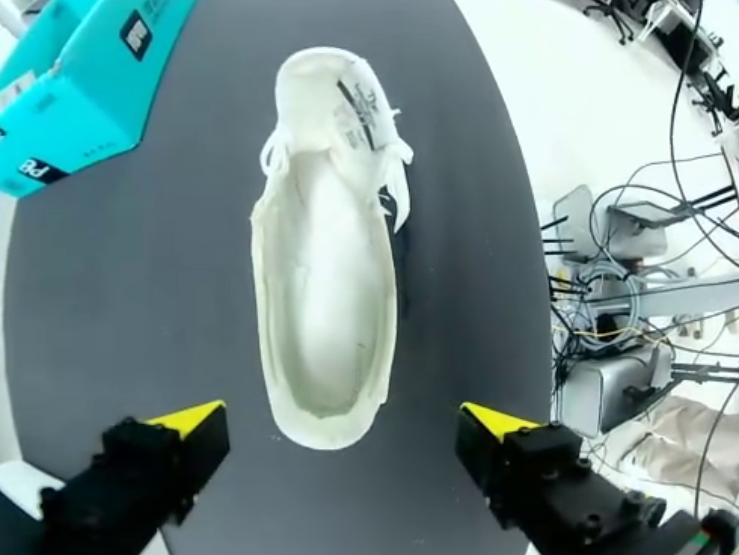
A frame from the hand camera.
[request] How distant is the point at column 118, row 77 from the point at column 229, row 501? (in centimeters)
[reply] 43.9 centimeters.
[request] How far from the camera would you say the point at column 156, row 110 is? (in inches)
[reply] 10.8 inches.
